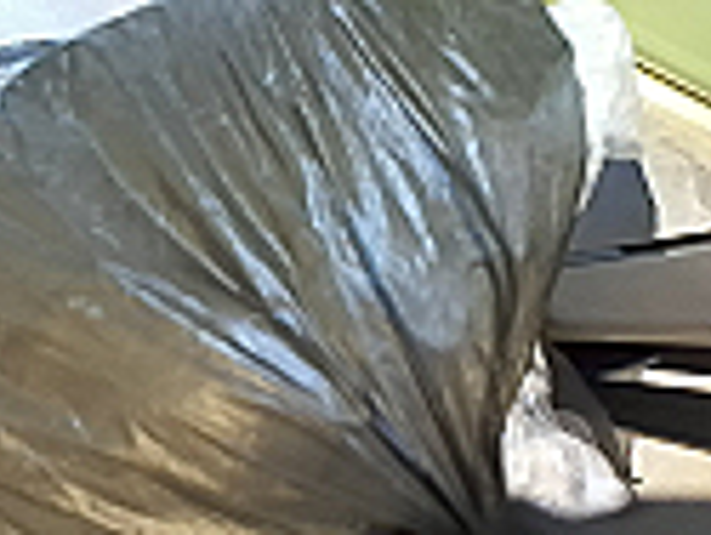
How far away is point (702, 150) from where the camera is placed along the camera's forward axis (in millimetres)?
1071

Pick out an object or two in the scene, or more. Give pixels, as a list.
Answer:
- gathered trash bag (298, 241)

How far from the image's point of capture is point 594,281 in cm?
22.5

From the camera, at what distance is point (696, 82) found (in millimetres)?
1092

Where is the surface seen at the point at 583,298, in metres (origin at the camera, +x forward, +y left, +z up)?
(0.228, -0.100, -0.014)

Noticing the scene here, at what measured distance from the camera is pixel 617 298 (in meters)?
0.220

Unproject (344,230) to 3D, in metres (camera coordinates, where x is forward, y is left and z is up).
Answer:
(0.127, 0.003, 0.009)

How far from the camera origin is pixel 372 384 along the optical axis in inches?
4.66

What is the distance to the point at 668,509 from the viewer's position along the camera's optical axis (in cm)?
7.1

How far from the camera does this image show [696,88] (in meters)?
1.090

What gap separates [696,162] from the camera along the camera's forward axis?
1.061 metres
